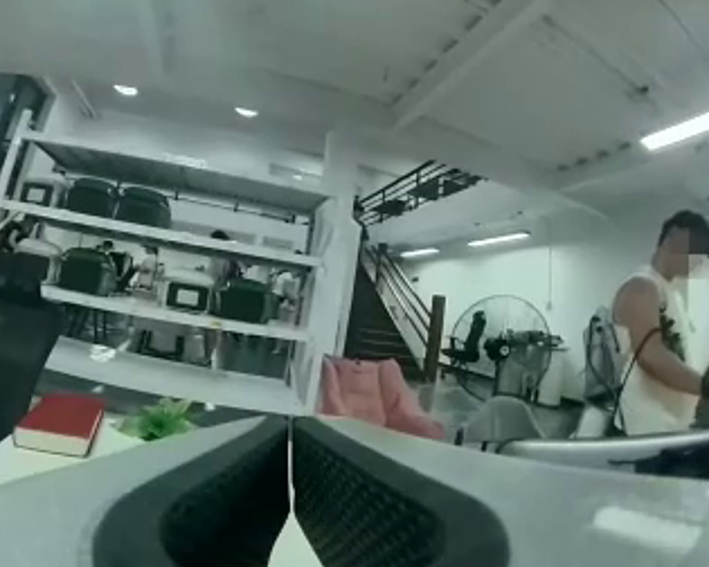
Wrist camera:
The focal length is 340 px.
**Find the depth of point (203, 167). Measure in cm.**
167 cm.

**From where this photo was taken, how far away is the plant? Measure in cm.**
62 cm.

